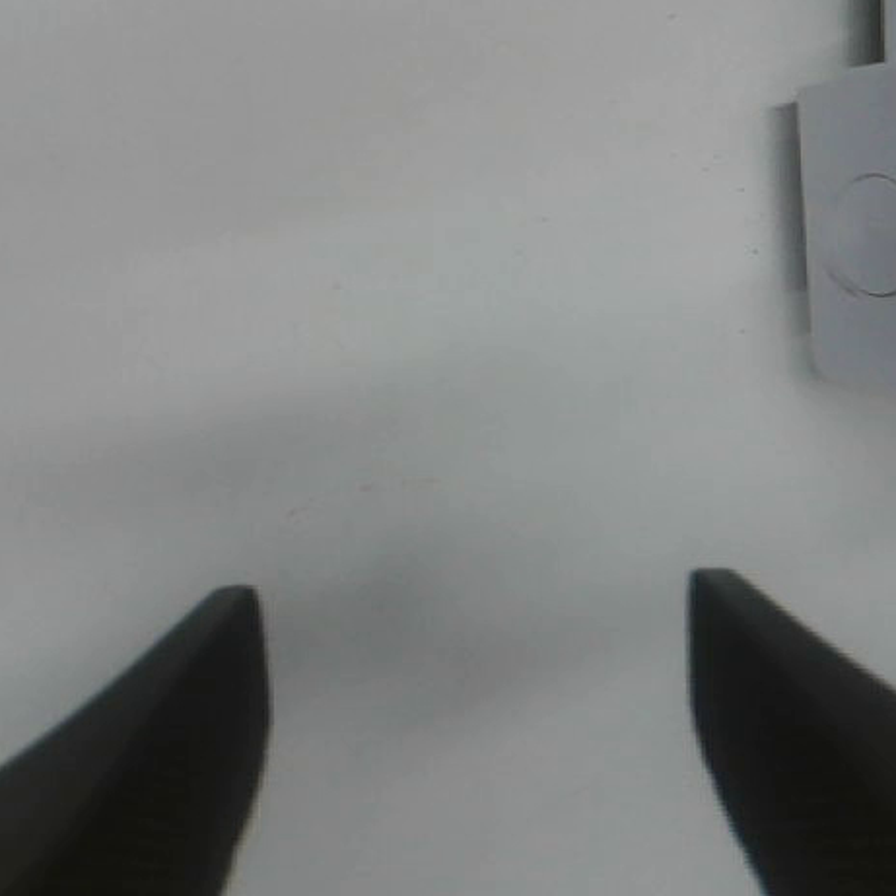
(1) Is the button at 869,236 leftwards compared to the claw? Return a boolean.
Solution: false
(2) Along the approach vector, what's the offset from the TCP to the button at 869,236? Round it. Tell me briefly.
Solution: It's 7 inches.
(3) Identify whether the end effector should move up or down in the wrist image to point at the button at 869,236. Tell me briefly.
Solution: Up, in the camera frame.
